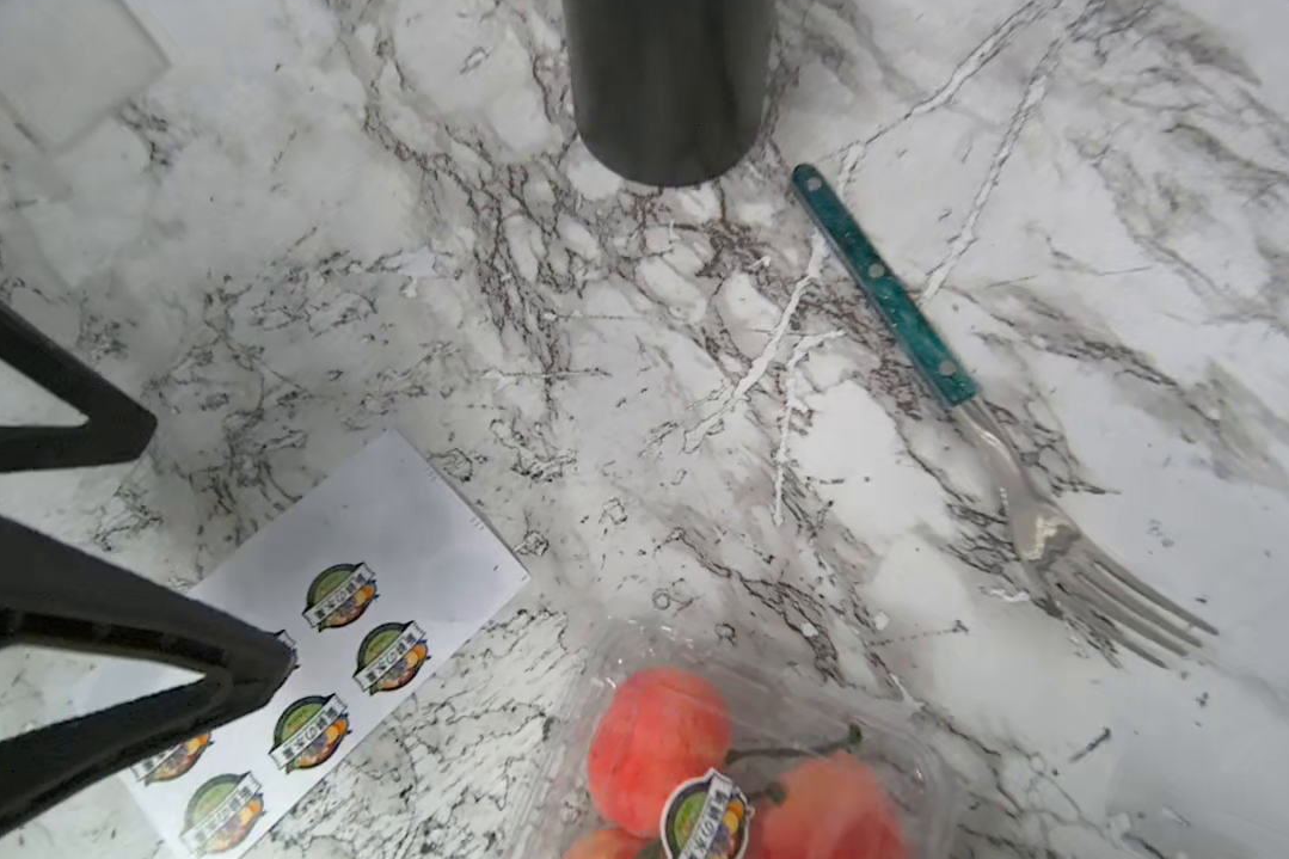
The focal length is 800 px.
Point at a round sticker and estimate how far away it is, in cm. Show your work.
Position in the image: (701, 827)
Edge pixels: (663, 850), (752, 806)
Size in pixels = sqrt((752 - 663)^2 + (850 - 806)^2) = 99 px
Real size: about 2.4 cm
Depth = focal length * real size / size in pixels = 800 * 2.4 / 99 = 19.4 cm
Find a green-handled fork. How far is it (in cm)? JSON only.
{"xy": [940, 373], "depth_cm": 29.2}
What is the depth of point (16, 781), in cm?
14.2
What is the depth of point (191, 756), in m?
0.24
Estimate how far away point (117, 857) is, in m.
0.23
